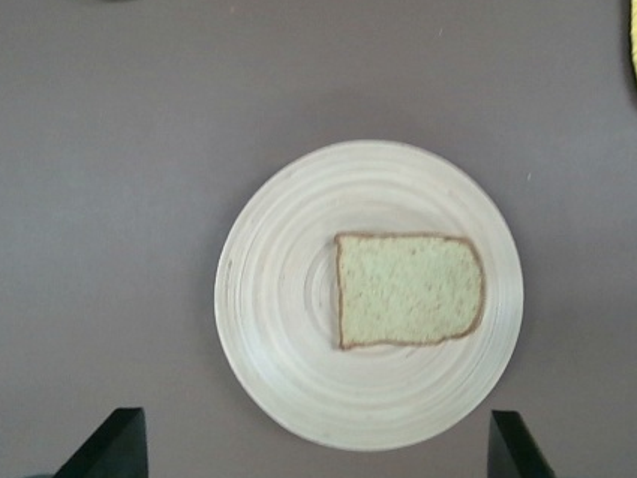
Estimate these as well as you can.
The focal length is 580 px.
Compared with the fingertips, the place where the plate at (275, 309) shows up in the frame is higher.
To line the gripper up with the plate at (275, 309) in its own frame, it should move 7.0 centimetres left and 6.0 centimetres down.
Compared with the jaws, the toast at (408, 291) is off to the right.
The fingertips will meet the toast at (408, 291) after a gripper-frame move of 6.4 centimetres right, 4.0 centimetres down and 41.3 centimetres forward.
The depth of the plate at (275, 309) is 58.7 centimetres.
